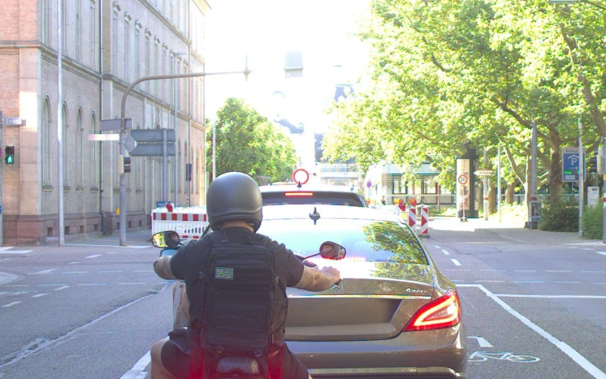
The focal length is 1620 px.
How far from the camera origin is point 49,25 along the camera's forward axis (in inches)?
1914

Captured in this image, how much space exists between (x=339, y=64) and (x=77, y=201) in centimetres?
947

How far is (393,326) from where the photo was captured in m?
9.75

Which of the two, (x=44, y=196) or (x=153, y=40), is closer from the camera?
(x=44, y=196)

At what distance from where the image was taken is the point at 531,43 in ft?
190

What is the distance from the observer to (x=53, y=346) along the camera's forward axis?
55.7 ft

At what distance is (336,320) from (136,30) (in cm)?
5581

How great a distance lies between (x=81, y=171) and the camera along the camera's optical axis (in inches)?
2131

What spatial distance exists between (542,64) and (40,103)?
753 inches

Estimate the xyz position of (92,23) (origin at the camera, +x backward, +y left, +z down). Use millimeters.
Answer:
(-56996, 7328, -5755)

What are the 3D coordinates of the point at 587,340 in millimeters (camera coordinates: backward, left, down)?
(-16982, -2995, 1575)

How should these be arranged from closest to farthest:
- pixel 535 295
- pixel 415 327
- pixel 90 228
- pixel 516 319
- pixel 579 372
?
1. pixel 415 327
2. pixel 579 372
3. pixel 516 319
4. pixel 535 295
5. pixel 90 228

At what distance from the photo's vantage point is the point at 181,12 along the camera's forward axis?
80125mm

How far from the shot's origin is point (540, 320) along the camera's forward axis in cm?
1979

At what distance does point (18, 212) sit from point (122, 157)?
12.8m

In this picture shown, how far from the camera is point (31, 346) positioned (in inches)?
665

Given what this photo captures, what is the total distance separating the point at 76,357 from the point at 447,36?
6105 centimetres

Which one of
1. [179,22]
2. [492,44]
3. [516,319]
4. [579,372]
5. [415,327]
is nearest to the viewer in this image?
[415,327]

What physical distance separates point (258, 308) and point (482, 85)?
2635 inches

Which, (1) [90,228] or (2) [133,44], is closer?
(1) [90,228]

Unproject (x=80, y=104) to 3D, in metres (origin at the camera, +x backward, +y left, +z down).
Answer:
(-53.88, 7.32, -2.78)

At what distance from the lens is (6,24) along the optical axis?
49267mm

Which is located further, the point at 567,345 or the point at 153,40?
the point at 153,40
